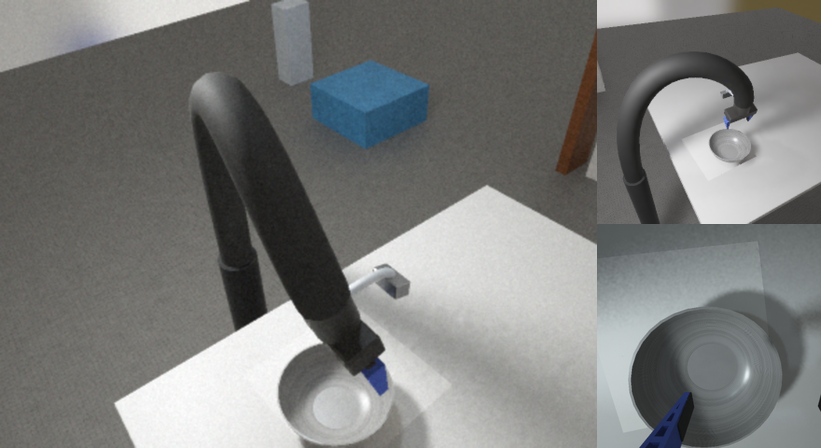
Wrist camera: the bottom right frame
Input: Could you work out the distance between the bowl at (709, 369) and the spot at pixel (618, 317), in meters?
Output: 0.152 m
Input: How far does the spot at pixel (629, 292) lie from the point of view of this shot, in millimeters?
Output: 258 mm
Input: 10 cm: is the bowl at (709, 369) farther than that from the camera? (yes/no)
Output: yes
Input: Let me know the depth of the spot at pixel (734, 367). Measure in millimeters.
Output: 260 mm
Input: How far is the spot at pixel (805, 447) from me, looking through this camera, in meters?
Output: 0.279 m
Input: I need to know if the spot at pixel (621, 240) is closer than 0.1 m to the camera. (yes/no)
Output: no
